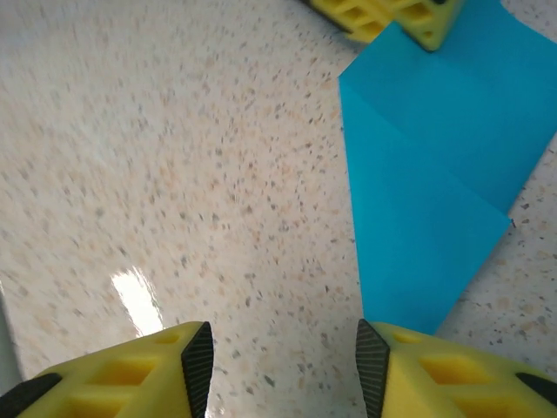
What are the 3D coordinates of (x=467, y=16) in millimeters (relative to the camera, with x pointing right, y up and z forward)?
(94, 98, 169)

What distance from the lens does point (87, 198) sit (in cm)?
19.0

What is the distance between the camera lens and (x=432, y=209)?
12.9 centimetres

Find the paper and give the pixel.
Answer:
(426, 165)

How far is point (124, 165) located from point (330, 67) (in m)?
0.13

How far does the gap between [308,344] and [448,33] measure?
15.9 centimetres

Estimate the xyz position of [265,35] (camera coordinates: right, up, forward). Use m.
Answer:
(-0.009, 0.111, 0.213)

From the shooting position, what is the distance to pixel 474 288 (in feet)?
0.47

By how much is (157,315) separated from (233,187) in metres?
0.07

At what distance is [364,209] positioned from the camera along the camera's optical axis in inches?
5.03

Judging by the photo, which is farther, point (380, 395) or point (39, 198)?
point (39, 198)

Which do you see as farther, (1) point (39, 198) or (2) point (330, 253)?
(1) point (39, 198)

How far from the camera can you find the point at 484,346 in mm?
134

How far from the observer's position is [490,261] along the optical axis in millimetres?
145

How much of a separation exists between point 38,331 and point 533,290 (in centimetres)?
22.6

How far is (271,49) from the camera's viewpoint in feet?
0.68

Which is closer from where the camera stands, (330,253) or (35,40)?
(330,253)

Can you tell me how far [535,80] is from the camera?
16.2 cm
